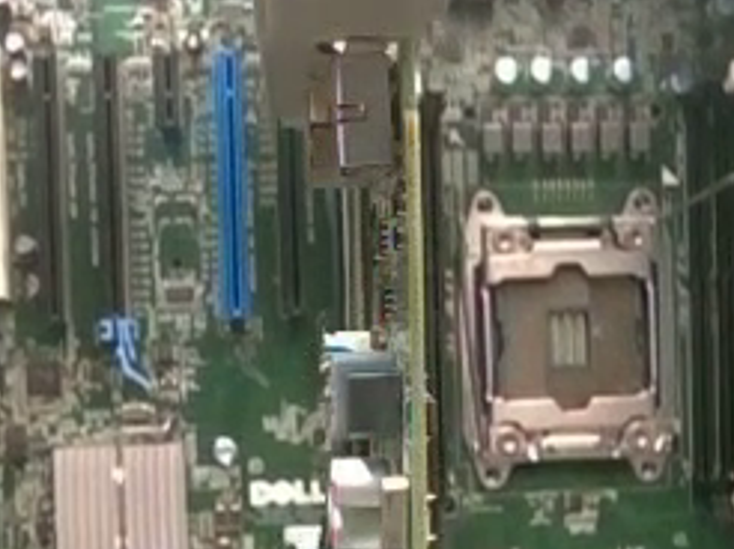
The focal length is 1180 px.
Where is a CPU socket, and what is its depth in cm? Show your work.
Position in the image: (562, 299)
Edges: (563, 219), (572, 460)
Size in the image = √((572 − 563)² + (460 − 219)²) = 241 px
Actual size ≈ 8.4 cm
Depth = focal length × actual size ÷ size in the image = 1180 × 8.4 ÷ 241 = 41.1 cm
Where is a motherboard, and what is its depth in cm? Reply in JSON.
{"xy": [138, 290], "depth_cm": 40.5}
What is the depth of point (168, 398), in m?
0.406
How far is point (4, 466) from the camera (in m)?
0.404
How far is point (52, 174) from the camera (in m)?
0.401
